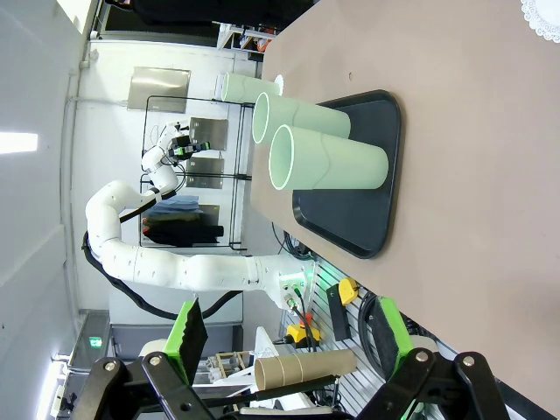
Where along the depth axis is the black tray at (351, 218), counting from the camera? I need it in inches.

~21.1 inches.

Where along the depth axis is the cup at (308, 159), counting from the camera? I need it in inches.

~15.2 inches.

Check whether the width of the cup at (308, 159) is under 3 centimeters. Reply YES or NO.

NO.

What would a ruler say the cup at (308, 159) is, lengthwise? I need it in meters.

~0.173 meters.

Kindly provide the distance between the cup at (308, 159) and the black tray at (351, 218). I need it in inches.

~7.4 inches.

